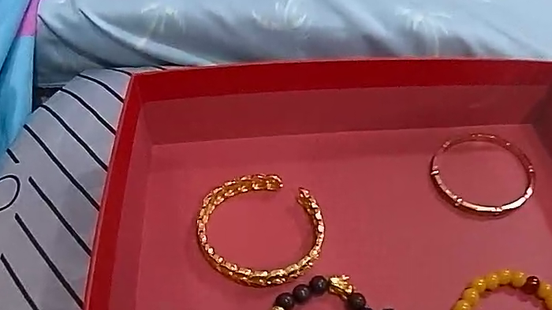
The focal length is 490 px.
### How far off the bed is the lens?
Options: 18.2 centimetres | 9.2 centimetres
18.2 centimetres

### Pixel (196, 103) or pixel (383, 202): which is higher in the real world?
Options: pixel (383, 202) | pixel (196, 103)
pixel (196, 103)

